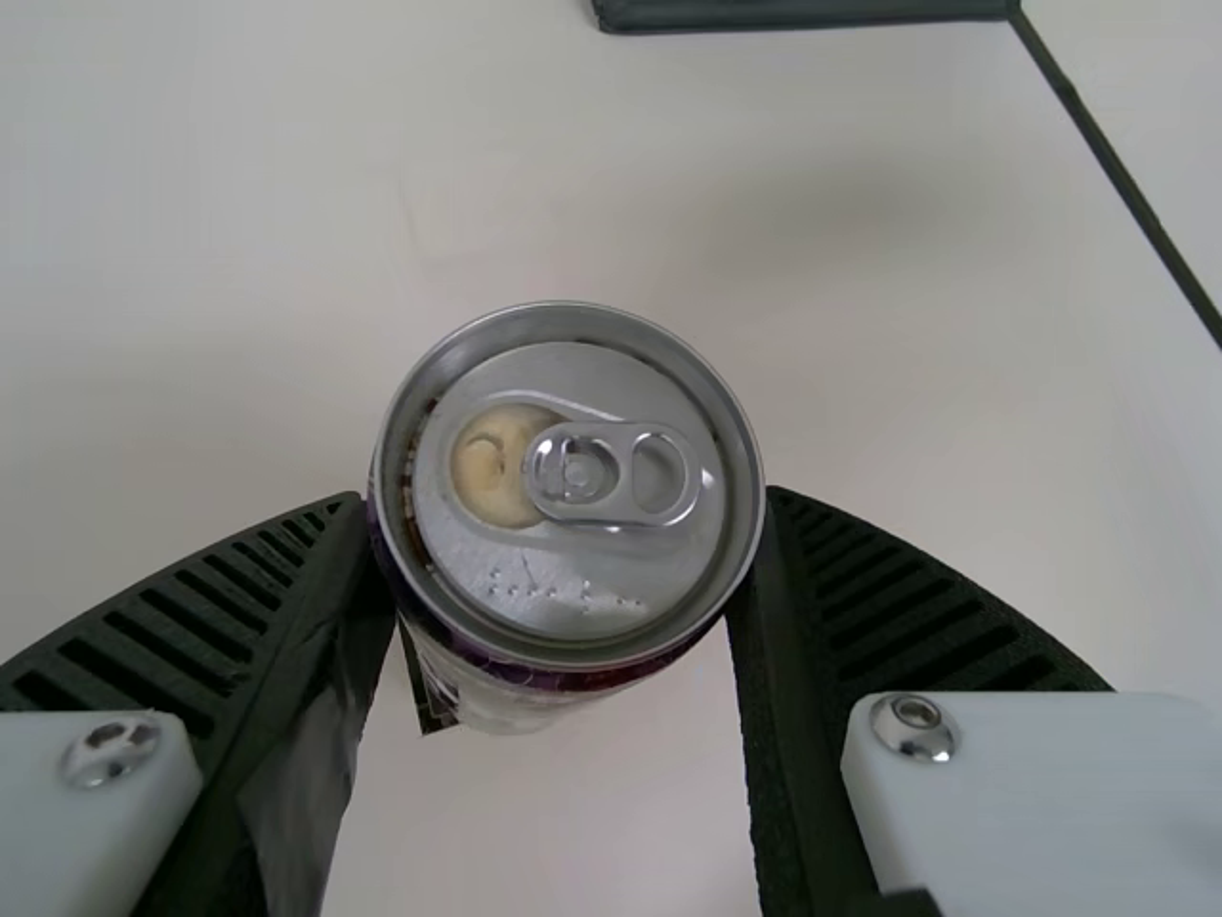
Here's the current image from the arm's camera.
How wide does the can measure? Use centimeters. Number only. 5.8
